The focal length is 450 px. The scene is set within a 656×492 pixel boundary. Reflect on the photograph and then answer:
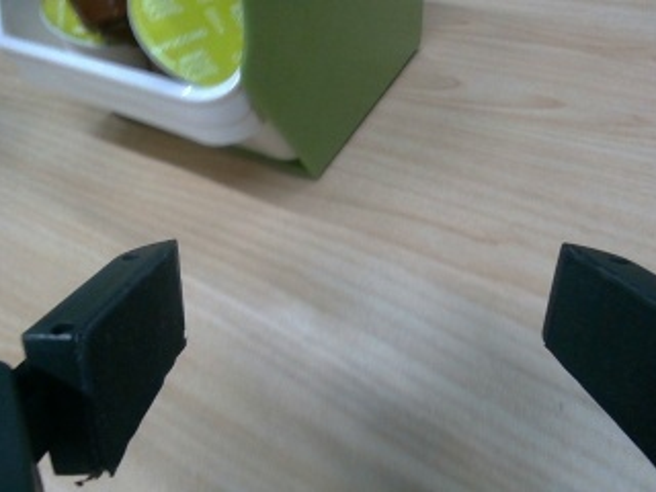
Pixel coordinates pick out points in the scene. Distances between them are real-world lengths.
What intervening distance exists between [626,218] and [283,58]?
13.9 centimetres

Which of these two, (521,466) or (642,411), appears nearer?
(642,411)

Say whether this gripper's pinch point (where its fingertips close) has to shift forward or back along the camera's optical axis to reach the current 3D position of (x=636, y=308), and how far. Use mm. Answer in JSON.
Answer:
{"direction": "back", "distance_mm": 39}

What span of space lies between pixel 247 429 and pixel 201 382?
2.3 cm

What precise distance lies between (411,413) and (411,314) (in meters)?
0.03

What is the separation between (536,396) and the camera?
0.436ft

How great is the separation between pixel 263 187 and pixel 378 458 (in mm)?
121

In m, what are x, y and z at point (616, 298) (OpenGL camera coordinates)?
(0.050, -0.009, -0.078)

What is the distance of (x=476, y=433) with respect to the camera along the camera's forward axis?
12.8 cm

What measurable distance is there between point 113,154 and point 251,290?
0.386 ft

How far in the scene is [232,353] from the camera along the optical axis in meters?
0.15

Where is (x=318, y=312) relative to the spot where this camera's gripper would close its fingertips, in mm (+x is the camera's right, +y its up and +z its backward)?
(-10, -17, -45)

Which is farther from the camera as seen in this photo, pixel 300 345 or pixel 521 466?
pixel 300 345

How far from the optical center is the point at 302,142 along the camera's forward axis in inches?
6.71

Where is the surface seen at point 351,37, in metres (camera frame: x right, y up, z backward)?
(0.009, 0.083, -0.177)

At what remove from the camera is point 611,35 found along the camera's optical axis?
24.7cm

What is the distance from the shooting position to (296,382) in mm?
142

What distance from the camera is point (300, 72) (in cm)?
15.5

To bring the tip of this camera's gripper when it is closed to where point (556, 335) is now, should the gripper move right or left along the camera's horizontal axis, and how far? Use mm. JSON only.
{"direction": "right", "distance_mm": 41}

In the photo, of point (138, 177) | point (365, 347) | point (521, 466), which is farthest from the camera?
point (138, 177)

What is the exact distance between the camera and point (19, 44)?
17.3 cm

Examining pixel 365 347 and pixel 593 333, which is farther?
pixel 365 347

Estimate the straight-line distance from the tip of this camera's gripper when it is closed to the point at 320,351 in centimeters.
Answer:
4.6

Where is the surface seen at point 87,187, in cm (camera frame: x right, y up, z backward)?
(-11.5, 2.8, -21.0)

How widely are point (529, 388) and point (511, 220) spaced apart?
0.07 m

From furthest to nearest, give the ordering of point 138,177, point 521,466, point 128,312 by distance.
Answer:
point 138,177 > point 521,466 > point 128,312

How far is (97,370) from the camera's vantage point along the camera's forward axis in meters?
0.06
